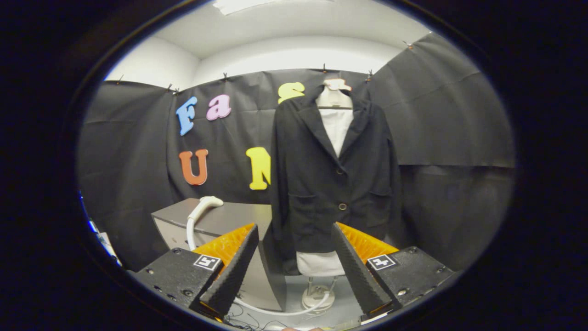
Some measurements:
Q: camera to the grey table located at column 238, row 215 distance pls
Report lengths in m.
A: The grey table located at column 238, row 215 sits about 0.525 m away.
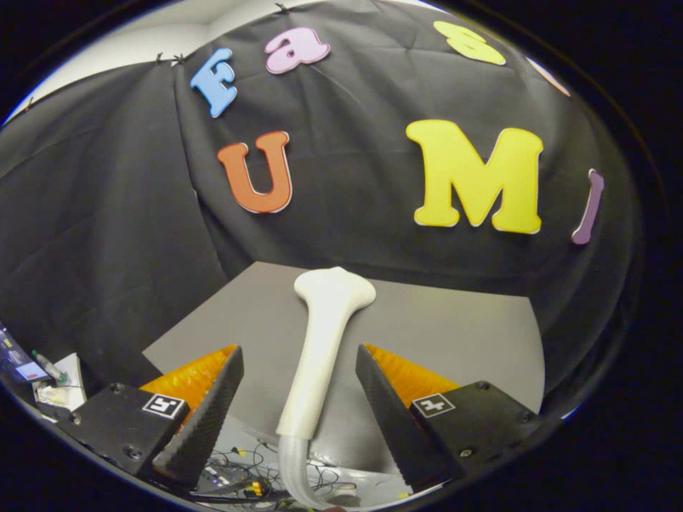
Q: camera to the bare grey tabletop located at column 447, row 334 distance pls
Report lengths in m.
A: The bare grey tabletop located at column 447, row 334 sits about 0.256 m away.
